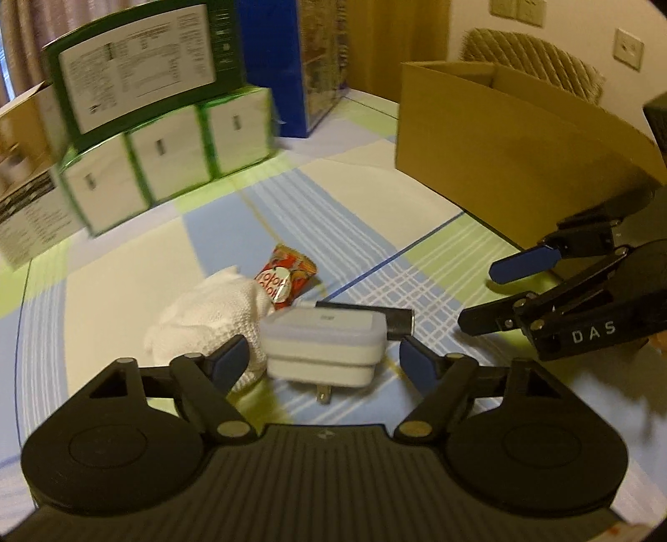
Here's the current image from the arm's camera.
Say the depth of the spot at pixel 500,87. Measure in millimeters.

Approximately 348 mm.

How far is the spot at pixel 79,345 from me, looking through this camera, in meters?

That's 0.189 m.

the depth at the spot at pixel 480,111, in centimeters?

21.7 cm.

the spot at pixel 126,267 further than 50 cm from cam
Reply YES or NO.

NO.

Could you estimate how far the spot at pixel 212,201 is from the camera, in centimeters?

About 31.3 cm from the camera.

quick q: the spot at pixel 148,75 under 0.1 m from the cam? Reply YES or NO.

NO.

